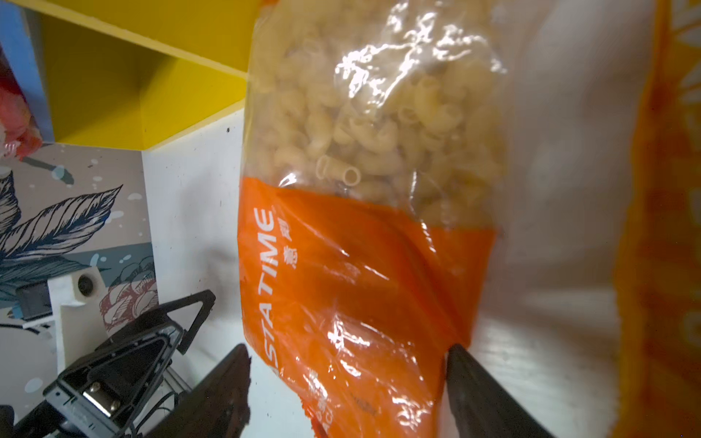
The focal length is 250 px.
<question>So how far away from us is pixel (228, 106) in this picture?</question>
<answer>About 24.6cm.</answer>
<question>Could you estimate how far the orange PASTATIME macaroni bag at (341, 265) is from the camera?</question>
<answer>The orange PASTATIME macaroni bag at (341, 265) sits about 11.0cm away.</answer>
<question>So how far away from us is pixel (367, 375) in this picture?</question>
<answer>Approximately 10.5cm.</answer>
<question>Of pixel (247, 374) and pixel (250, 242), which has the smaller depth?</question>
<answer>Should be pixel (247, 374).</answer>
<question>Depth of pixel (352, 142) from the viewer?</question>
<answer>I'd estimate 11.2cm.</answer>
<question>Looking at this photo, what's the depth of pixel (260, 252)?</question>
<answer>13.7cm, roughly.</answer>
